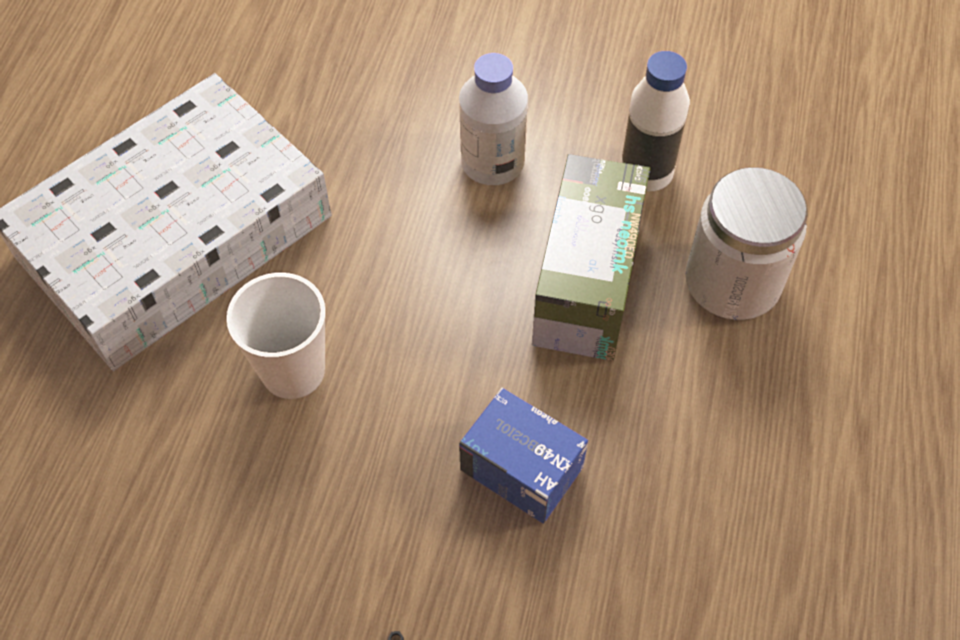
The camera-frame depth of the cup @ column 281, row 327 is 0.877 metres.
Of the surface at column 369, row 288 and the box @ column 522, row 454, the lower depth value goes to the box @ column 522, row 454.
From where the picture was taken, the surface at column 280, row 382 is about 0.844 metres away.
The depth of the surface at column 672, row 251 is 0.943 metres.
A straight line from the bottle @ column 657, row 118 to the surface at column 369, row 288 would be 0.264 metres long.
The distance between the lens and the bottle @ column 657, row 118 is 0.897 metres.
